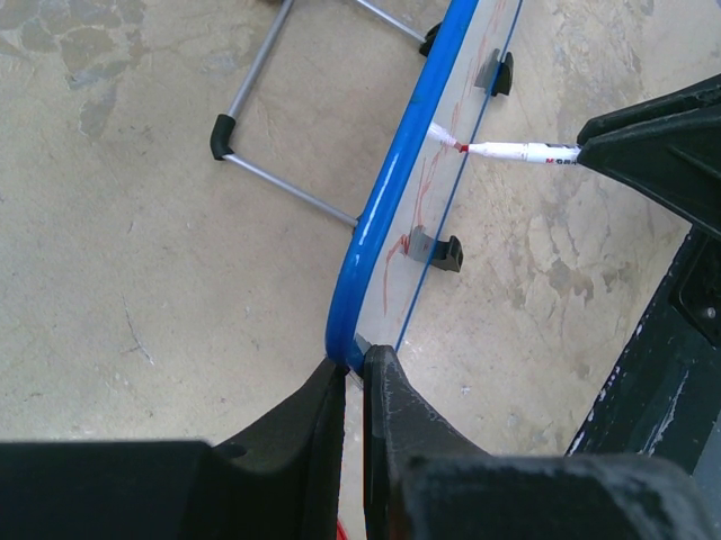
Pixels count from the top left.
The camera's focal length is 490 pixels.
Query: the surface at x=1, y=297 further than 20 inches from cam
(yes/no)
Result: No
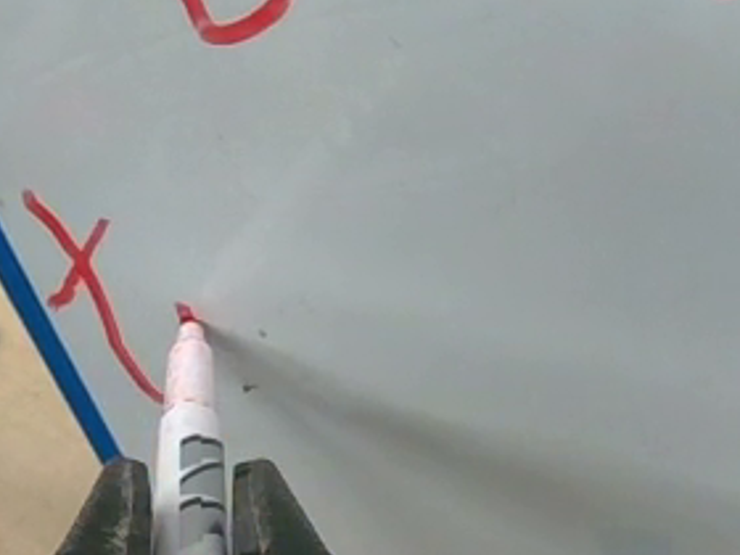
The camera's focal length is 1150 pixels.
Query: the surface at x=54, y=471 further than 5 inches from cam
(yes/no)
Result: Yes
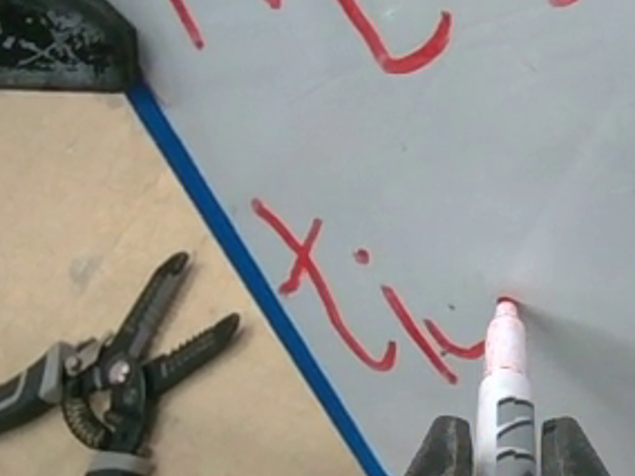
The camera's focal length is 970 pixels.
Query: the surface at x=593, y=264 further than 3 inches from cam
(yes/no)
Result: Yes
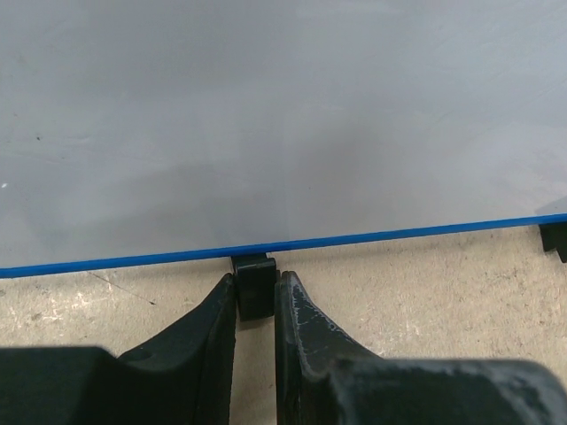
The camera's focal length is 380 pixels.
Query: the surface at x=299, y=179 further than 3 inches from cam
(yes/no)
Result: Yes
